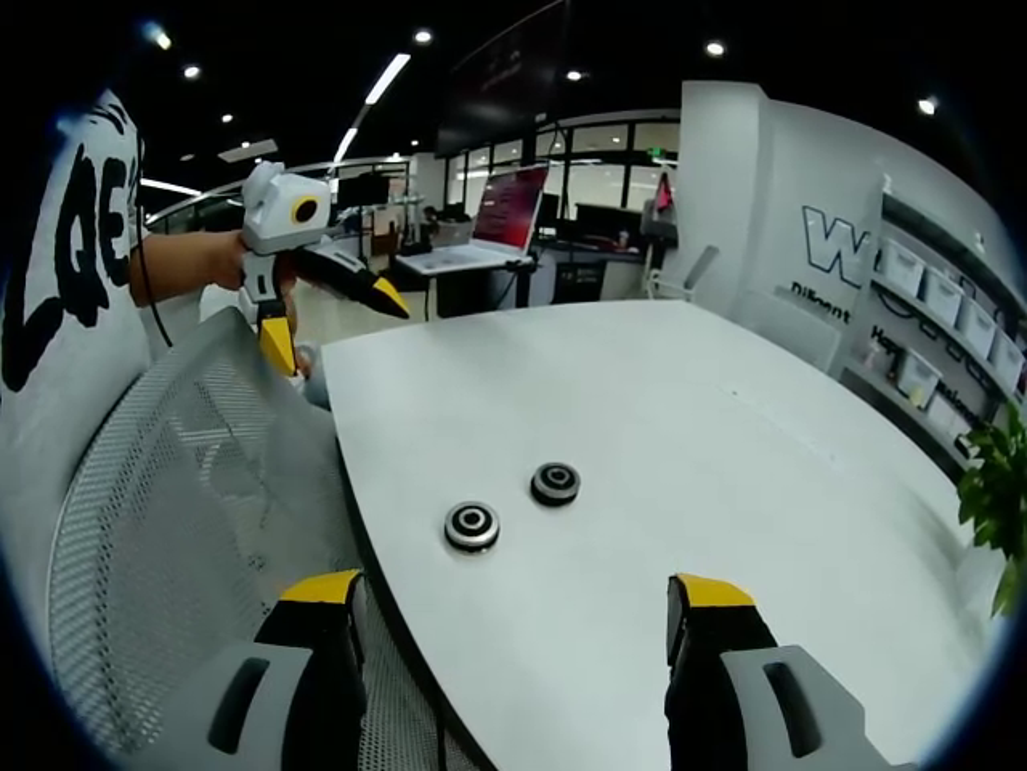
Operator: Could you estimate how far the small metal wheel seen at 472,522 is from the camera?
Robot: roughly 248 mm
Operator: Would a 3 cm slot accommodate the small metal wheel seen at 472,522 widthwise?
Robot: no
